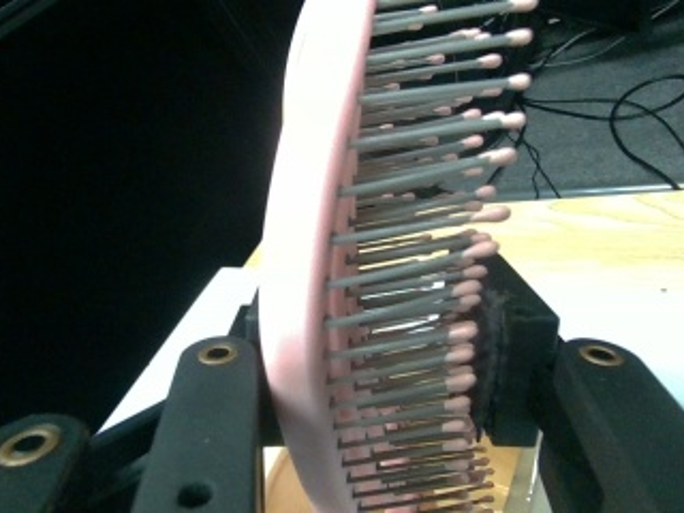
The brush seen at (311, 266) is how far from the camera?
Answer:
approx. 6.7 centimetres
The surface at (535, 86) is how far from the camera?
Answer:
approx. 158.1 centimetres
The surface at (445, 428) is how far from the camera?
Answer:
approx. 8.1 centimetres
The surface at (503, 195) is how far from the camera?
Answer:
approx. 130.0 centimetres
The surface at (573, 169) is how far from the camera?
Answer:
approx. 122.7 centimetres
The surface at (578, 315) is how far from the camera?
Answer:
approx. 25.4 centimetres
